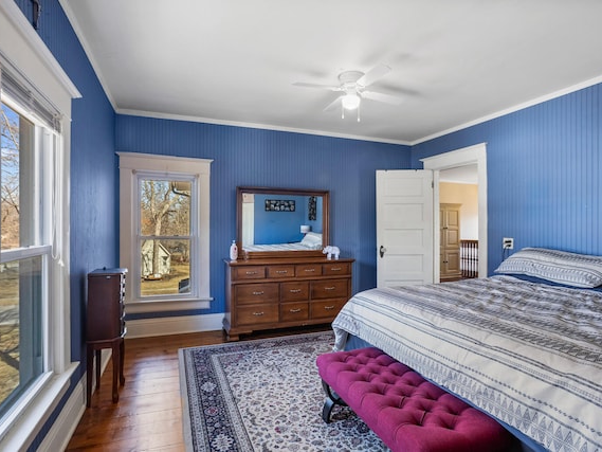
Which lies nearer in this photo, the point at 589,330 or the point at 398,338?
the point at 589,330

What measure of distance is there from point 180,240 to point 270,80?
209cm

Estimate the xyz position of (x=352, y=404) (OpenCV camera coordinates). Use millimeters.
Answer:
(261, 900, 1668)

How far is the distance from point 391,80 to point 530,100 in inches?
59.9

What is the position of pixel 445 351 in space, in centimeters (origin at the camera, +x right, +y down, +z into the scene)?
(71, 62, 163)

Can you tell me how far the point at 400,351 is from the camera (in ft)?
6.29

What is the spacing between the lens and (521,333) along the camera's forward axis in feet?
4.84

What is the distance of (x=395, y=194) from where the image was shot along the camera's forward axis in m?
4.58

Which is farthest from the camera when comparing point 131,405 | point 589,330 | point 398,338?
point 131,405

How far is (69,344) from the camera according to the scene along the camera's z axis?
2.00 m

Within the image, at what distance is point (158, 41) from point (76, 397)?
94.6 inches

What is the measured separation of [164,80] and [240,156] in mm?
1309

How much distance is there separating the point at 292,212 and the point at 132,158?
1911mm

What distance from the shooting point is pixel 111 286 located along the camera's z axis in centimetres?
235

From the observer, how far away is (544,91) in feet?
9.99

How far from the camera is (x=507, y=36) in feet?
7.13

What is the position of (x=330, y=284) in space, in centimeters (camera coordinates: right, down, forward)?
(35, 69, 394)

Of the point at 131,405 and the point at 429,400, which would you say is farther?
the point at 131,405

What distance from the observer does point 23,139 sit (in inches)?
65.2

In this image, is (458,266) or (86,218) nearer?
(86,218)

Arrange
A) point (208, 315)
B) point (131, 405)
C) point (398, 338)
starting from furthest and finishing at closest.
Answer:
point (208, 315), point (131, 405), point (398, 338)

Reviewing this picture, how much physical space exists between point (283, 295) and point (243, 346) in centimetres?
68

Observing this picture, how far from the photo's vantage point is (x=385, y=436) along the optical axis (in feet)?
4.65
